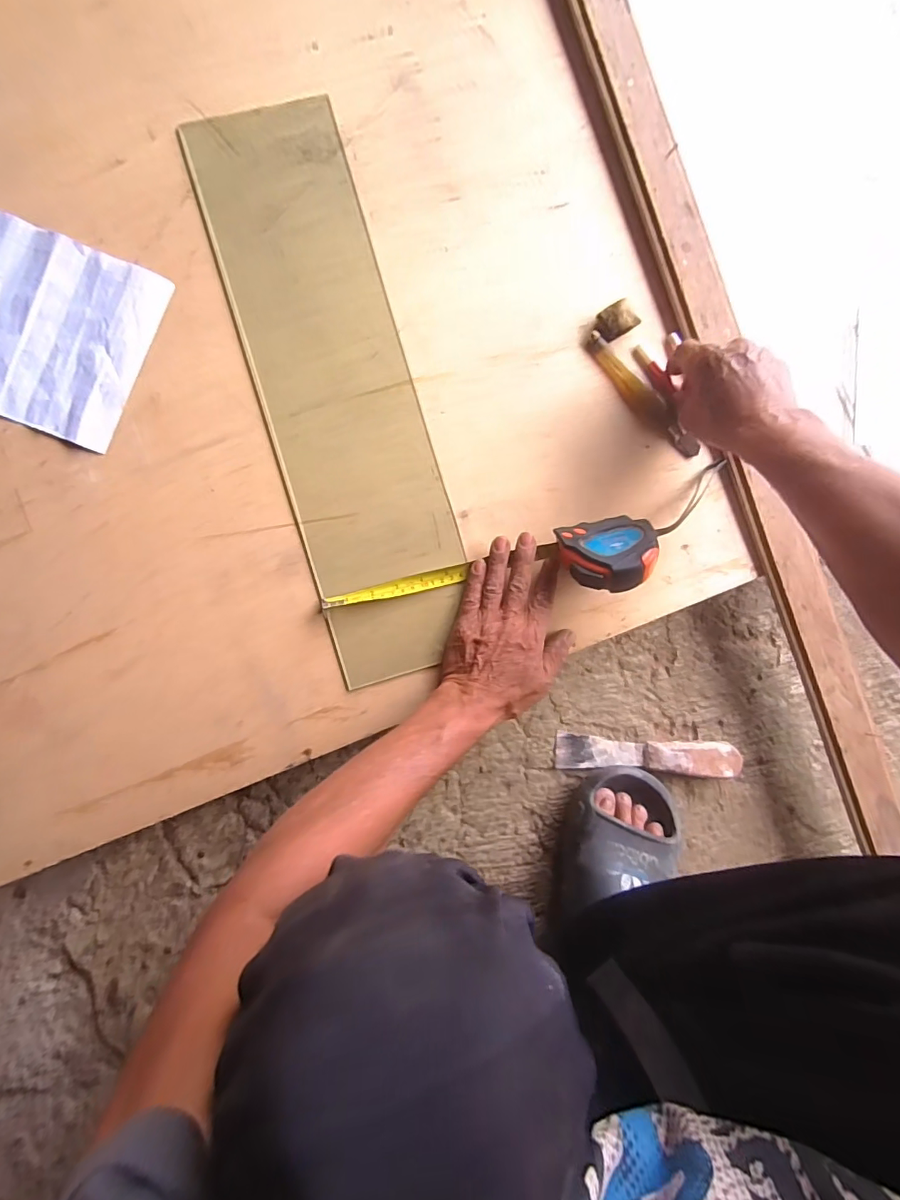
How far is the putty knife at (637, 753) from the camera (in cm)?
53.8
